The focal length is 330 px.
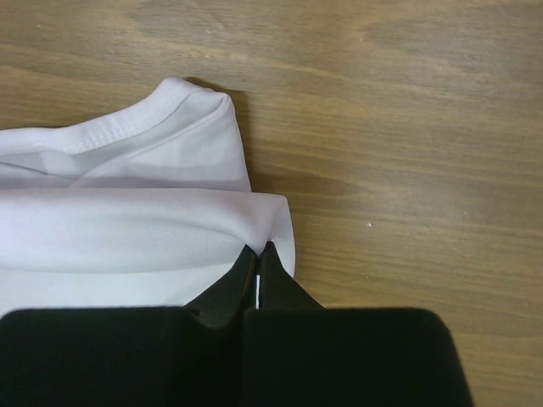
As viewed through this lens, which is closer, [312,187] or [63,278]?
[312,187]

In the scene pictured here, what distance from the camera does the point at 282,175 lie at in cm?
17.5

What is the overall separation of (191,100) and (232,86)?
2.1 cm

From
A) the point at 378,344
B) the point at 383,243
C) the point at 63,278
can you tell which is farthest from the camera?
the point at 63,278

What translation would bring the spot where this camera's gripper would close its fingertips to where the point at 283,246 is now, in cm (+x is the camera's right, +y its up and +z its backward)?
(1.1, 0.0, -1.3)

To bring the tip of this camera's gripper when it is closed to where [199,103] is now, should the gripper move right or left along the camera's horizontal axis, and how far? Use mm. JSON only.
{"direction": "left", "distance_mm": 29}

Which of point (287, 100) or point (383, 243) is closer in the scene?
point (287, 100)

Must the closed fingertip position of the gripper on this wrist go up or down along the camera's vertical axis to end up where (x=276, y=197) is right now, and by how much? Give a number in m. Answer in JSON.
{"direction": "up", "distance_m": 0.023}

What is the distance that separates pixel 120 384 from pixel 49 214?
15.6cm

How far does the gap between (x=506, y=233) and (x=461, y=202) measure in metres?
0.031

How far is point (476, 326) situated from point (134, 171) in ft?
0.708

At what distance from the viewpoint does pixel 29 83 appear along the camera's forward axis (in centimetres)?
17.3

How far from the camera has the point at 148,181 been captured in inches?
6.92

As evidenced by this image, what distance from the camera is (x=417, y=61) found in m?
0.146

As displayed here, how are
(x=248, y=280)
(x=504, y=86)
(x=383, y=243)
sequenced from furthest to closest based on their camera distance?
(x=383, y=243), (x=504, y=86), (x=248, y=280)

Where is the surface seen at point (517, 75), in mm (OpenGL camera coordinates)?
(105, 56, -142)

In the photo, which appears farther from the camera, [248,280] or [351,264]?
[351,264]

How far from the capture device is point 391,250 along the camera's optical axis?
0.184 m

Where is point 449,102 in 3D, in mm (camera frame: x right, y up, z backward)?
(80, 47, -150)

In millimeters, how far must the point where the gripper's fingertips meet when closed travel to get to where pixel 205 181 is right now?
49

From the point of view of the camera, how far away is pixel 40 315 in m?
0.034

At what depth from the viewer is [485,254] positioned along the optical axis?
17.8 centimetres

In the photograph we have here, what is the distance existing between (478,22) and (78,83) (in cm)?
18.9

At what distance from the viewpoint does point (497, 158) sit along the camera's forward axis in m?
0.157

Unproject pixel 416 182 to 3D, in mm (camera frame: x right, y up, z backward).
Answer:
(72, 11, -167)

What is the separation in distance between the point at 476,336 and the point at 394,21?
18.3 cm

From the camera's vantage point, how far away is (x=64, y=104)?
0.175 m
